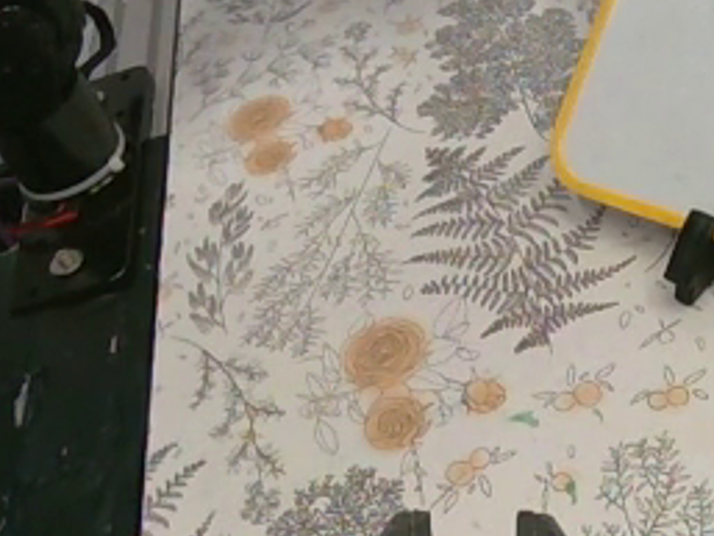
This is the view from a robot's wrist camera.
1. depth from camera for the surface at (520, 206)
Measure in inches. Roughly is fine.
21 in from the camera.
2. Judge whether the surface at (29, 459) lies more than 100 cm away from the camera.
Nope
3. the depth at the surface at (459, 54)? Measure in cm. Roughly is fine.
About 63 cm.
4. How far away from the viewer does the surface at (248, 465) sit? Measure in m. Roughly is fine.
0.47 m from the camera.
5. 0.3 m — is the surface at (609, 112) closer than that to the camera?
Nope
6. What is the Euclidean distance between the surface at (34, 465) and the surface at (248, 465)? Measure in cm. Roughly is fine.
I get 11 cm.
